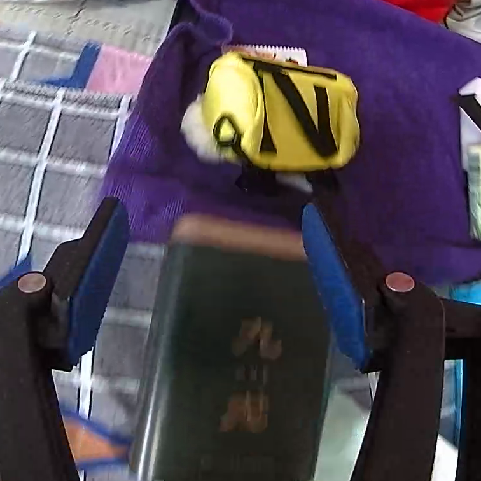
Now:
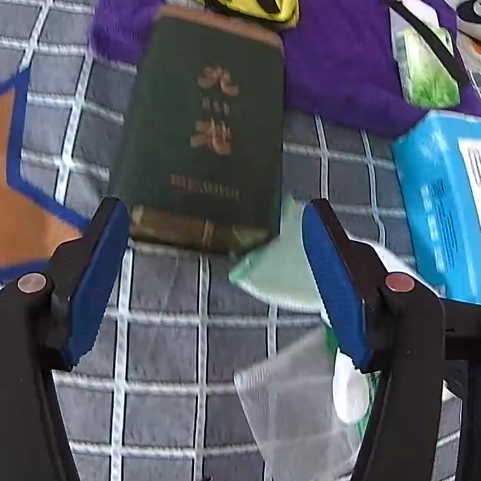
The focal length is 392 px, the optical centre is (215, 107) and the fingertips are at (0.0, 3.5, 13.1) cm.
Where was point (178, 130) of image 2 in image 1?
[208, 404]
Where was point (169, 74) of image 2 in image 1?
[198, 321]
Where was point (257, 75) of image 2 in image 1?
[307, 314]
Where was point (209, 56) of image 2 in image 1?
[247, 302]
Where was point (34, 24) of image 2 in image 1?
[28, 193]
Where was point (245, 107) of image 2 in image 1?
[287, 366]
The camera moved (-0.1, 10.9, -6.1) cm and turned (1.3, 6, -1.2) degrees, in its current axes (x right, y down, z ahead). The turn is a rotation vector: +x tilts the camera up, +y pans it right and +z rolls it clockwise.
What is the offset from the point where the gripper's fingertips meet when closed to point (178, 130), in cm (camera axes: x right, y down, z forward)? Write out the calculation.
In image 1: (208, 404)
Lens distortion: too large to triangulate
Depth by eye: about 17.4 cm
Right of the camera = (x - centre x) * depth / focal length = (178 - 215) * 17.4 / 392 = -1.6 cm
Down from the camera = (y - centre y) * depth / focal length = (130 - 107) * 17.4 / 392 = 1.0 cm
From the fingertips = (right, down, depth) - fingertips = (-1.6, 1.0, 17.4) - (0.0, 3.5, 13.1) = (-1.6, -2.5, 4.3) cm
If I closed now, would that point be between the fingertips? no
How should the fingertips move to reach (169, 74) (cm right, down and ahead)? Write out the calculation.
In image 1: (198, 321)
Lens distortion: too large to triangulate
Depth by eye: about 18.9 cm
Right of the camera = (x - centre x) * depth / focal length = (169 - 215) * 18.9 / 392 = -2.2 cm
Down from the camera = (y - centre y) * depth / focal length = (74 - 107) * 18.9 / 392 = -1.6 cm
From the fingertips = (right, down, depth) - fingertips = (-2.2, -1.6, 18.9) - (0.0, 3.5, 13.1) = (-2.2, -5.1, 5.8) cm
If I closed now, would that point be between the fingertips? no
